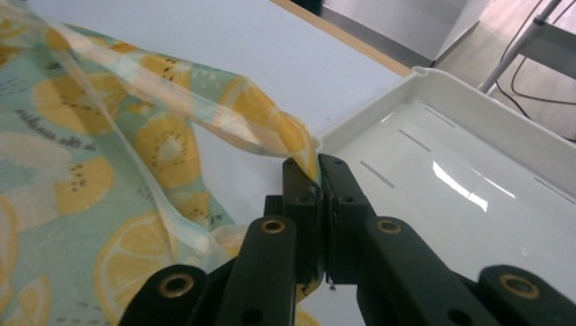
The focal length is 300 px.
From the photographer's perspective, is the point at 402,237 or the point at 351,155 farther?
the point at 351,155

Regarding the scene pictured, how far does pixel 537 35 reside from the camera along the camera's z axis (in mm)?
1239

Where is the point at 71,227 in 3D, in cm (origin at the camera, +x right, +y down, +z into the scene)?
(-13.0, 3.9, 17.6)

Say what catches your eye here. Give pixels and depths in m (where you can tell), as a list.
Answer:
- fabric (170, 128)
- white plastic tray (474, 177): 0.260 m

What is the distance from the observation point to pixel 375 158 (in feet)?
0.844

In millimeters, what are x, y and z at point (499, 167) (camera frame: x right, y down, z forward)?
(196, 5, 271)

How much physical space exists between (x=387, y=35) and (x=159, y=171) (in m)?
1.700

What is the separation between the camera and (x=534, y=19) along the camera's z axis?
1239mm

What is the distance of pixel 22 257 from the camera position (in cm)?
16.3

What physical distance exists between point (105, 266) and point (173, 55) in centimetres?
23.0

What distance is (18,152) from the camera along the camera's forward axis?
0.195 metres

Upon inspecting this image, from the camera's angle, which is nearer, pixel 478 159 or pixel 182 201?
pixel 182 201

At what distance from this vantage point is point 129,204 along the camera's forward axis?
0.622ft

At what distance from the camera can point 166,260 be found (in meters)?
0.171

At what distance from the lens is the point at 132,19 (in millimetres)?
346

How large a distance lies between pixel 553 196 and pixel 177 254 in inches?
12.31

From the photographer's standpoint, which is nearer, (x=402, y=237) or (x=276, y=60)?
(x=402, y=237)

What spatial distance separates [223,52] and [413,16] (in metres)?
1.489
